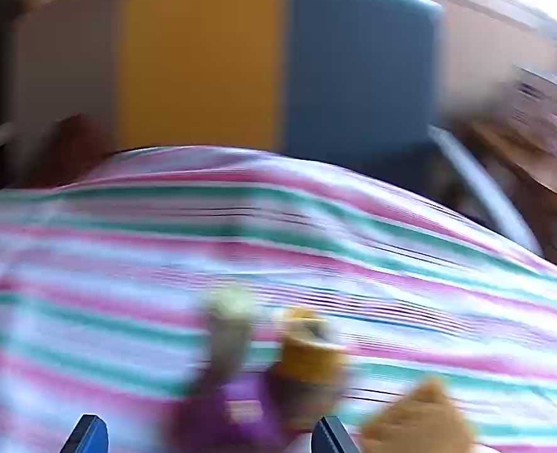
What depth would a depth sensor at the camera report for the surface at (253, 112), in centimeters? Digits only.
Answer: 87.0
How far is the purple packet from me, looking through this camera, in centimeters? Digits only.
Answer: 19.7
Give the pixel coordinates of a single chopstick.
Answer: Not in frame
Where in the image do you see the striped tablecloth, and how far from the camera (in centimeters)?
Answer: (336, 233), 39.3 centimetres
